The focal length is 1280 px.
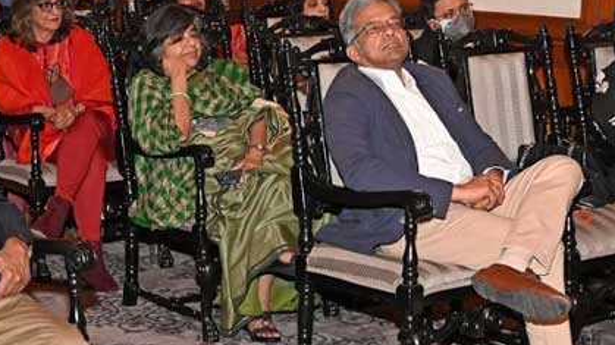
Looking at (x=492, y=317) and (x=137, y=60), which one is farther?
(x=137, y=60)

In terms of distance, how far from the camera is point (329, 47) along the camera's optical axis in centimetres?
412

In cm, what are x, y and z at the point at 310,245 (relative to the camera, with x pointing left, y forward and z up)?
(-1, 398, -23)

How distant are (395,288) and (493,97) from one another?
3.63ft

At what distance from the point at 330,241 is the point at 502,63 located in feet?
3.35

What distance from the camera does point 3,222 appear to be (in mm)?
2970

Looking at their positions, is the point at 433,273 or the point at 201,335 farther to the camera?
the point at 201,335

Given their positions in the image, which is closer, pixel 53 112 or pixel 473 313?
pixel 473 313

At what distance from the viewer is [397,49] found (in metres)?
3.93

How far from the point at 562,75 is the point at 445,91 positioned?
6.71 ft

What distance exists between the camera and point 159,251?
5.36 m

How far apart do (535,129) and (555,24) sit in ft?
5.24

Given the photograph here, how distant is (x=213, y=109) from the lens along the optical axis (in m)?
4.66

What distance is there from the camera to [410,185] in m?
3.74

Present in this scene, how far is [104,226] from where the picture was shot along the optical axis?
568 centimetres

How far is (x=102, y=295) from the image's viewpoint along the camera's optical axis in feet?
15.9

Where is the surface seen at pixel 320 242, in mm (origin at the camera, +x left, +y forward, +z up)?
(-39, 3947, -216)

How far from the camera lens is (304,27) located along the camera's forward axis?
5.10 metres

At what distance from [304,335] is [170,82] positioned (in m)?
1.09

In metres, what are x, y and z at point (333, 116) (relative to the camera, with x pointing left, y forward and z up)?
(-0.08, 3.85, 0.17)

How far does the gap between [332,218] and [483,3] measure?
106 inches
